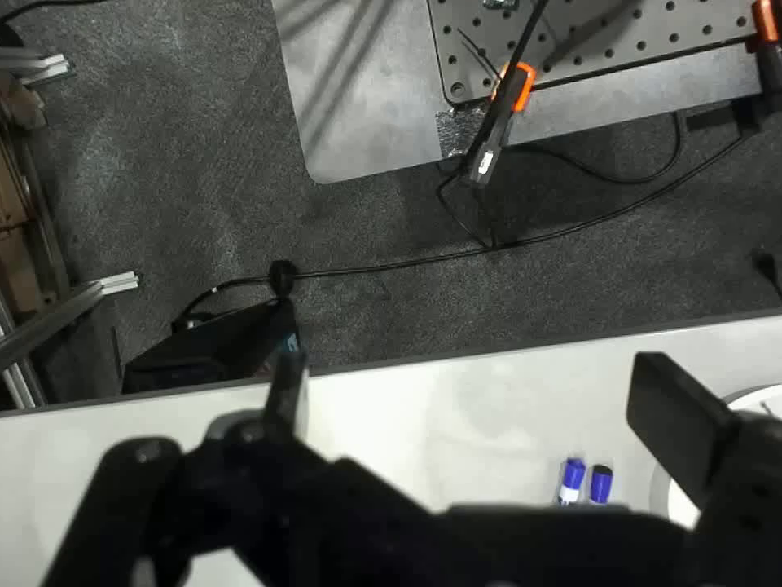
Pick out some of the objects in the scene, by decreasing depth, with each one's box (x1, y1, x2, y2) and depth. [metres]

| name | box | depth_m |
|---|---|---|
| blue marker | [558, 458, 586, 506] | 0.591 |
| blue marker | [590, 465, 613, 505] | 0.576 |
| orange black clamp | [468, 61, 536, 187] | 0.527 |

